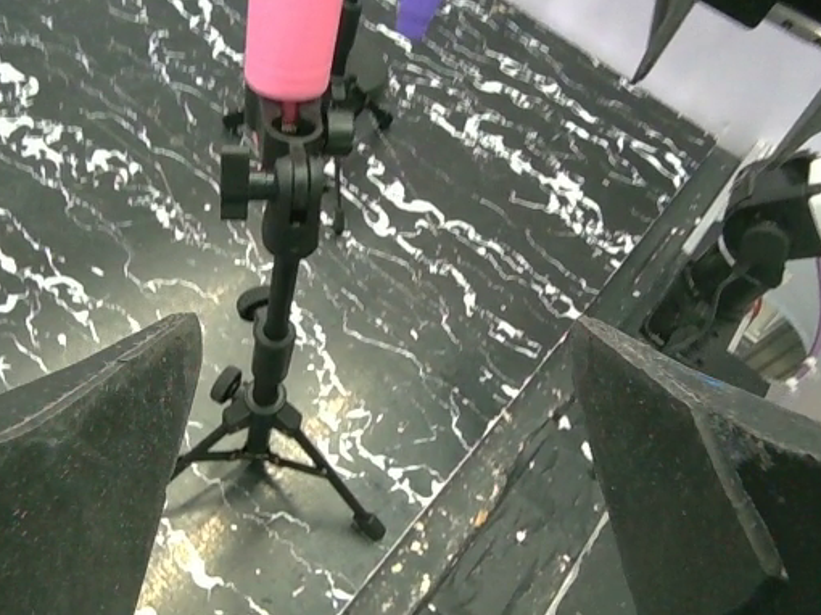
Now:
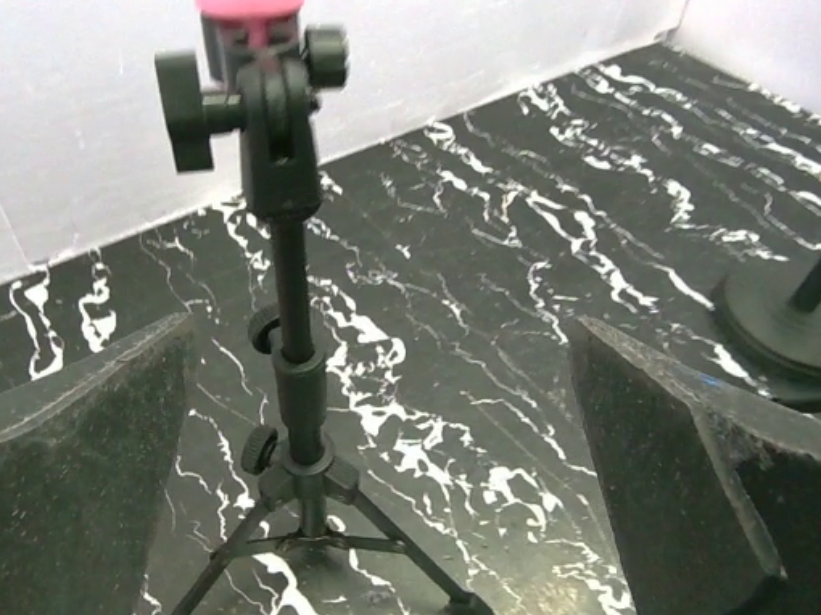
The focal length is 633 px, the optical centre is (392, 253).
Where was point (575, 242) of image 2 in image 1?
[193, 20]
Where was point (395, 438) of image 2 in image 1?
[23, 137]
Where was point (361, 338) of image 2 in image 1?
[3, 79]
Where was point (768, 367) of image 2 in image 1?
hidden
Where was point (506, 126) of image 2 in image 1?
out of view
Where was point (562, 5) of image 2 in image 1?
out of view
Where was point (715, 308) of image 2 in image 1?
hidden
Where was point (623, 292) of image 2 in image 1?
[222, 51]
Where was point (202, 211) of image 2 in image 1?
out of view
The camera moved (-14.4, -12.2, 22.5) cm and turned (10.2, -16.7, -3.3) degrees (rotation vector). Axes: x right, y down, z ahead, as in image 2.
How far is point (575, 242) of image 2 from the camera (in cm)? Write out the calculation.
Same point in image 1: (193, 20)
Lens distortion: small
Corrected for the turn = (193, 20) rotated by (-10.2, 16.7, 3.3) degrees = (398, 144)
Shift in x = 398 - 575 = -177 px
Pixels from centre = 398 - 392 = 6 px
Depth = (focal length × move right - pixels from centre × move ahead) / shift = (633 × (-14.4) - 6 × 22.5) / (-177) = (-9115.2 - 135) / (-177) = -9250.2 / (-177) = 52.3 cm
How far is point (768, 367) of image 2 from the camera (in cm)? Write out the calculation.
Same point in image 1: hidden, so can't triangulate
Depth ≈ 43.1 cm
